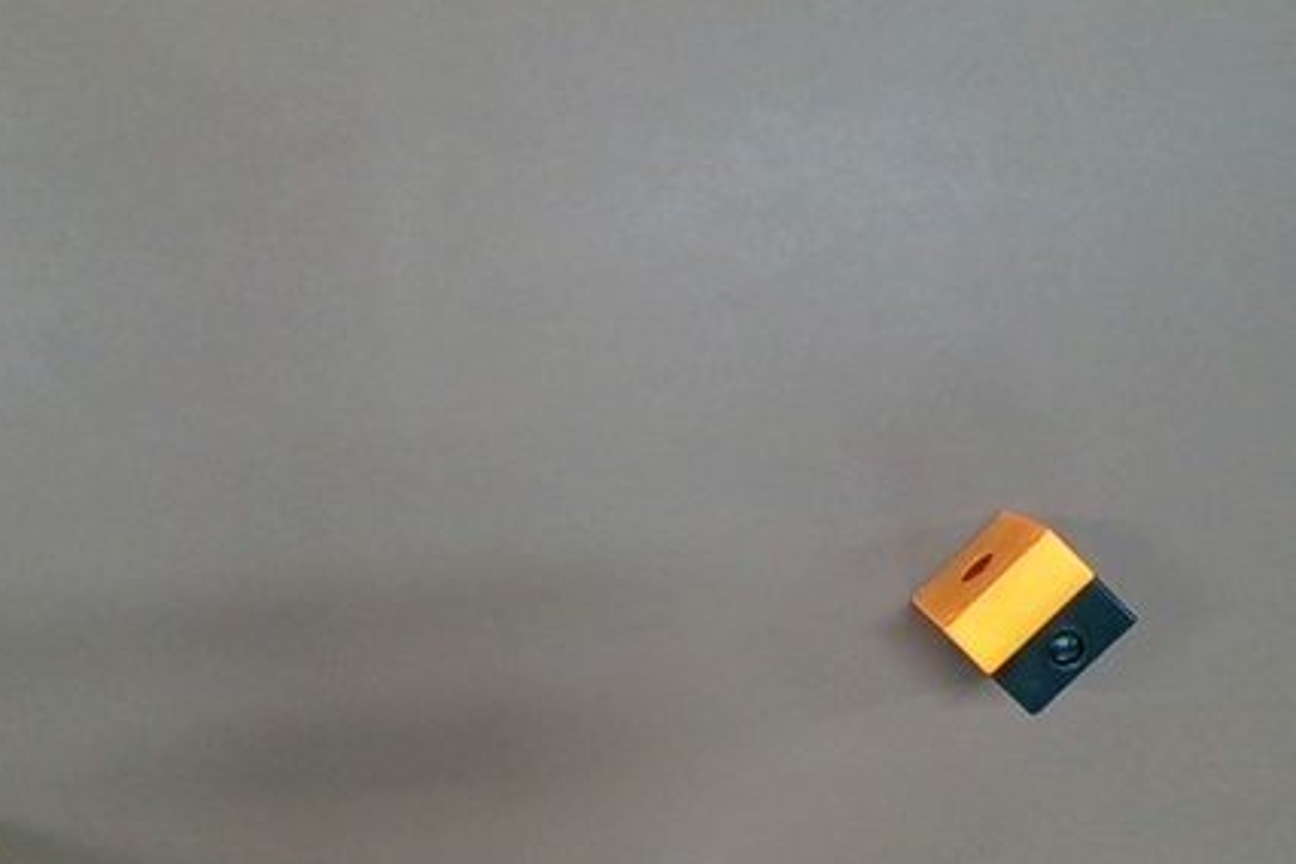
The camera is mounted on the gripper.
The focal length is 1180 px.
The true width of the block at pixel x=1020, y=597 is 3.5 inches.
